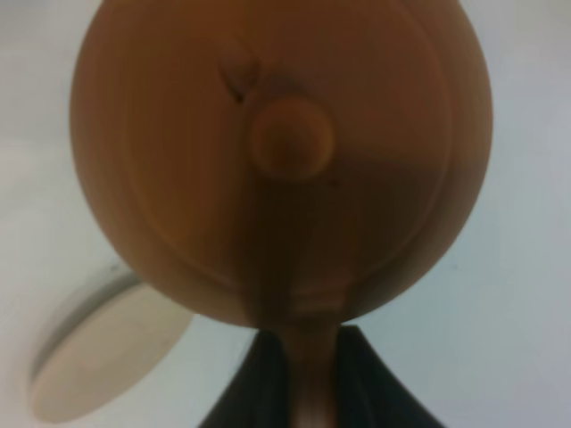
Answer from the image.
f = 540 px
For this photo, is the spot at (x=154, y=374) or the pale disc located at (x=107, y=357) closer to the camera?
the pale disc located at (x=107, y=357)
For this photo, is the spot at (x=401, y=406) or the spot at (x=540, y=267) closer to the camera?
the spot at (x=401, y=406)
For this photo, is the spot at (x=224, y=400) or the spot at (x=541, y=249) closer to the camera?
the spot at (x=224, y=400)
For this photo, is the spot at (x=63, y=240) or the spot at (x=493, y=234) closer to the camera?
the spot at (x=63, y=240)
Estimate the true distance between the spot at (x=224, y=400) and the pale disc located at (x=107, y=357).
approximately 26.6 centimeters
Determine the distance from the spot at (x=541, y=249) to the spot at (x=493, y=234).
approximately 3.8 centimeters
